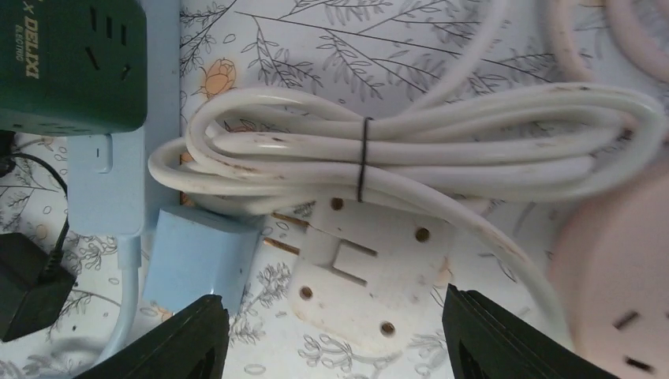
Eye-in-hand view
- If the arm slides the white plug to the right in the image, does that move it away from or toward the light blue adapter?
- away from
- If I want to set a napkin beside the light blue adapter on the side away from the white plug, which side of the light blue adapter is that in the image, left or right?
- left
